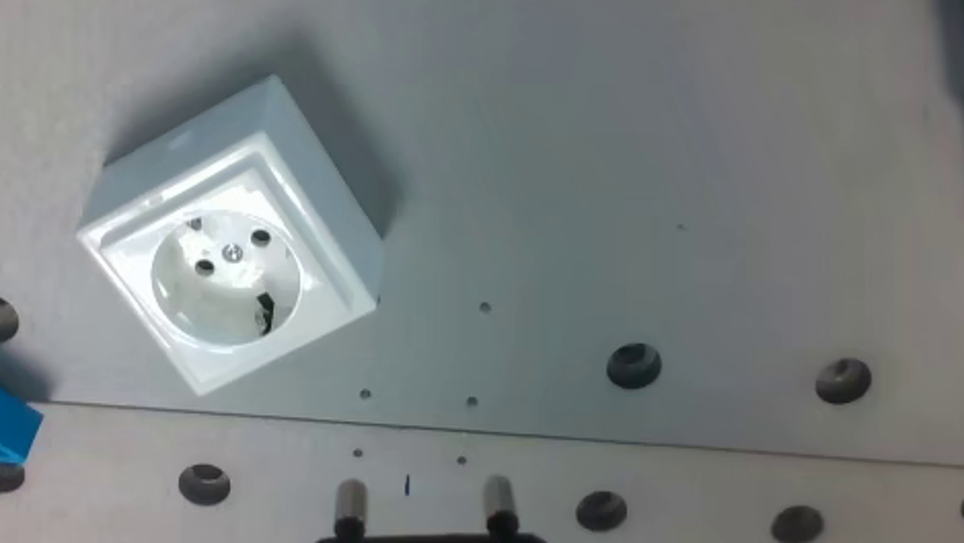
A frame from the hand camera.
Prompt: If the white socket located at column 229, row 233 were pushed a little toward the left edge of the frame, would it get farther from the centre?
Response: Yes

Prompt: After turning this image 90 degrees to the left, is the white socket in the bottom or top half?
Response: Bottom

